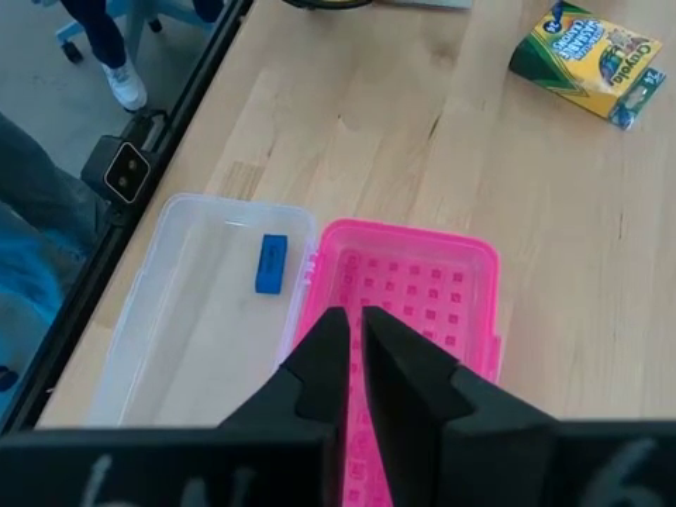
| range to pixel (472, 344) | 34.8 cm |
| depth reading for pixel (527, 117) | 41.9 cm |
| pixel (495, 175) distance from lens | 40.0 cm |
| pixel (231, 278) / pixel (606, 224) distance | 30.9 cm |
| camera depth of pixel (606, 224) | 37.6 cm |
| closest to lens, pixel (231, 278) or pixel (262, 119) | pixel (231, 278) |
